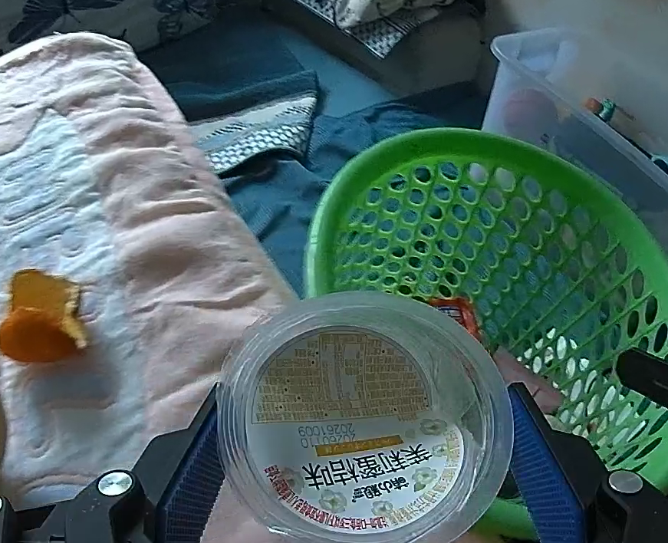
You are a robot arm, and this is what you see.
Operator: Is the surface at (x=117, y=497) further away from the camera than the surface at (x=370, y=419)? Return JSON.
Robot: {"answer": false}
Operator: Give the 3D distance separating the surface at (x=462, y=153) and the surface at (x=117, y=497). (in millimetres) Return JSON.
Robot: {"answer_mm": 307}
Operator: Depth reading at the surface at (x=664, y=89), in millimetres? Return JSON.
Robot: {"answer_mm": 634}
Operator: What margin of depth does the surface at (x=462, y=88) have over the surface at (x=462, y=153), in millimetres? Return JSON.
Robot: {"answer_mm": 612}
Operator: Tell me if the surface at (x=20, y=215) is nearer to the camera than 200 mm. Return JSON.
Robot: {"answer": false}
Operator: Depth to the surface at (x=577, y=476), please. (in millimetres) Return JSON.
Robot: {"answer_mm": 75}
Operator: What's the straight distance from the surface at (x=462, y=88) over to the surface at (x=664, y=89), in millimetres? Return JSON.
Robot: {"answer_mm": 431}
